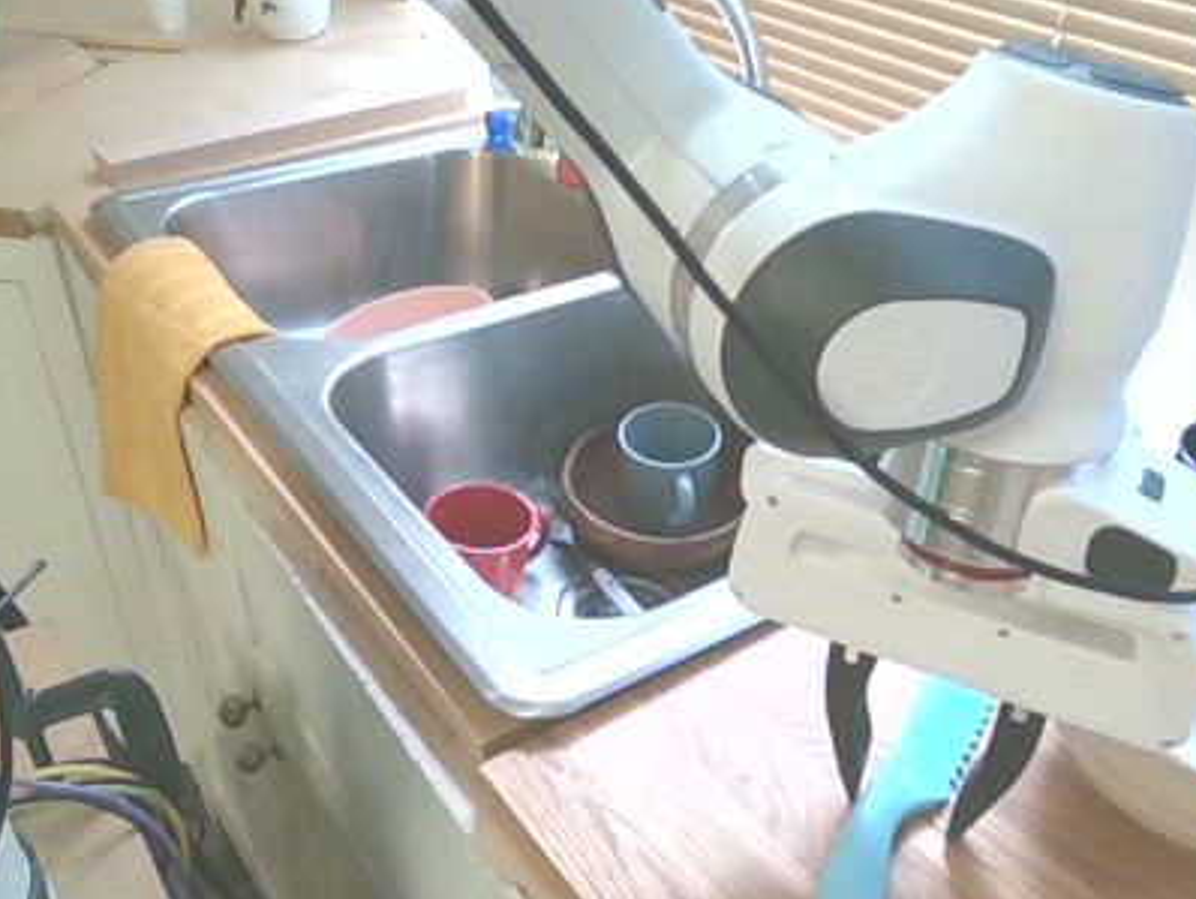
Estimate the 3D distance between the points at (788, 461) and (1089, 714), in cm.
15.7
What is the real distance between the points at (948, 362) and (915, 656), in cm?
18.1
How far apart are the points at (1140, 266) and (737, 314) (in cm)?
13.5
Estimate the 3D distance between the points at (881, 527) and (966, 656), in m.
0.066
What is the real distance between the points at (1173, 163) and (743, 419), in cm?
15.5
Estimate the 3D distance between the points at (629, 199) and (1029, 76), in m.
0.145
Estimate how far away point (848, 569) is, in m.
0.509
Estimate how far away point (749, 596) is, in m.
0.543
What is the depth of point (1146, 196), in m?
0.375
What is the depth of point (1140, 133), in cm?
36.8
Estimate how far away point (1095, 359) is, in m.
0.402
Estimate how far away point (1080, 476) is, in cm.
42.7
